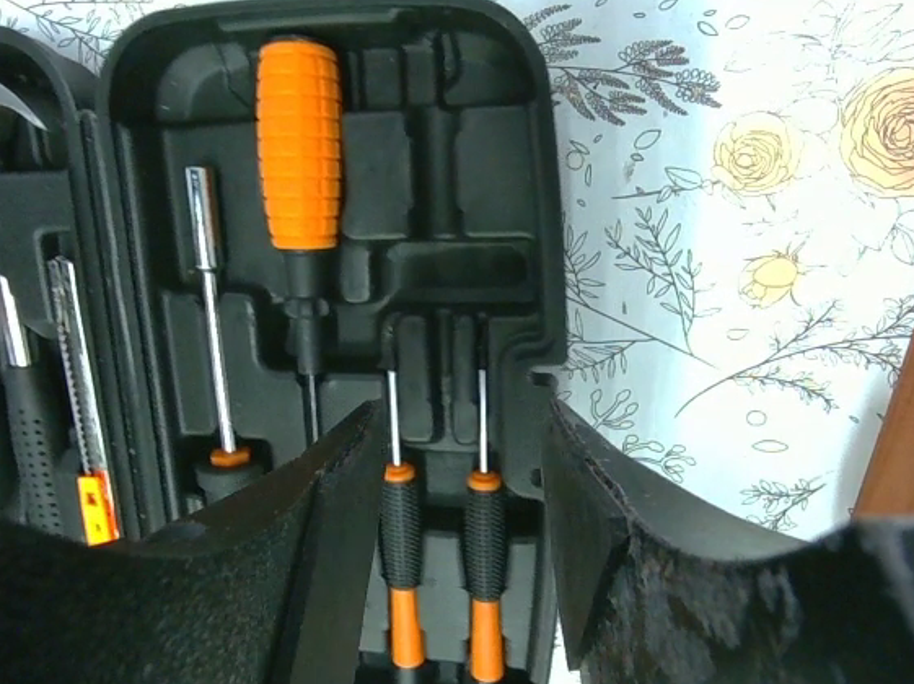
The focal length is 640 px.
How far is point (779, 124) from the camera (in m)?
0.20
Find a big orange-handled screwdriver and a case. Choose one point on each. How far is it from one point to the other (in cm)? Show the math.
Big orange-handled screwdriver: pixel (298, 74), depth ≈ 17.8 cm
Case: pixel (447, 261), depth ≈ 19.7 cm
Gap across the image ≈ 6.5 cm
Depth gap = 19.7 - 17.8 = 1.9 cm
Straight-line distance = √(gap across the image² + depth gap²) = √(6.5² + 1.9²) = 6.8 cm
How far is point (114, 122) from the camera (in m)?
0.19
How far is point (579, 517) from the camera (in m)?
0.10
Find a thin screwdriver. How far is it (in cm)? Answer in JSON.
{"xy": [399, 505], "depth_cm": 21.4}
